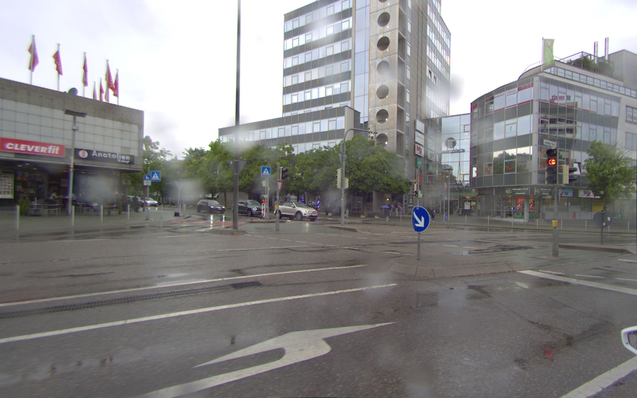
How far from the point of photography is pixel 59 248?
855 centimetres

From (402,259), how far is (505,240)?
8.68 metres

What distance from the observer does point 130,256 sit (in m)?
7.78

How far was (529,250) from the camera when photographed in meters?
10.6

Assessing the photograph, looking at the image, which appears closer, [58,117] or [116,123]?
[58,117]

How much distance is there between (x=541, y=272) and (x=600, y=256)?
4.10m

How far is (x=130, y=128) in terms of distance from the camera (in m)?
25.5

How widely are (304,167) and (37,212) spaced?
3314 centimetres

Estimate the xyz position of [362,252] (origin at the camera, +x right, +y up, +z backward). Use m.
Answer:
(1.21, -1.43, -9.56)

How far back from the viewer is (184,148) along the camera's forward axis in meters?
76.9

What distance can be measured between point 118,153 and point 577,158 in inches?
1962

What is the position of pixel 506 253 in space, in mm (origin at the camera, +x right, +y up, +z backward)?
(5658, -1520, -9958)

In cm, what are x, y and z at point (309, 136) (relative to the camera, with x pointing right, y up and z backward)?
(-198, 1083, -5657)

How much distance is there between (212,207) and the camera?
3619 centimetres

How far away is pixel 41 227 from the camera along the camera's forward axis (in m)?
13.1

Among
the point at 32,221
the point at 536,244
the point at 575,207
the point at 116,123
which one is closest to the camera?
the point at 536,244

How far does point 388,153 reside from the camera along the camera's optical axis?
42.6 metres

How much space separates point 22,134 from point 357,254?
23.3 meters

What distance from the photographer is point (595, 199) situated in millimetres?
45783

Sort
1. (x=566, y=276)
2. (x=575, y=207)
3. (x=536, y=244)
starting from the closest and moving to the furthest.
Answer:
(x=566, y=276) → (x=536, y=244) → (x=575, y=207)

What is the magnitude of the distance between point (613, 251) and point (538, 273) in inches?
240

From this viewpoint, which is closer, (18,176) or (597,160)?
(18,176)

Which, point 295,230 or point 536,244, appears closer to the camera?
point 536,244
